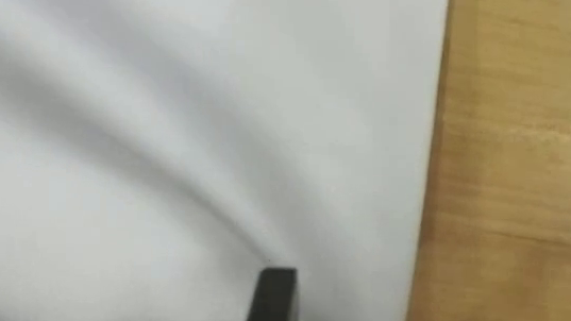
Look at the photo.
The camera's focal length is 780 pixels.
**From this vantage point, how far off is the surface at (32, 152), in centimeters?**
About 20.8 cm

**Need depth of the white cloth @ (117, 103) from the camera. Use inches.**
About 7.8 in

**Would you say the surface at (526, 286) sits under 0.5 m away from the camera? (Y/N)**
Y

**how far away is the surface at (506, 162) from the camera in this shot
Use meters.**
About 0.229 m

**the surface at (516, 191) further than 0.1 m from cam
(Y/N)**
Y

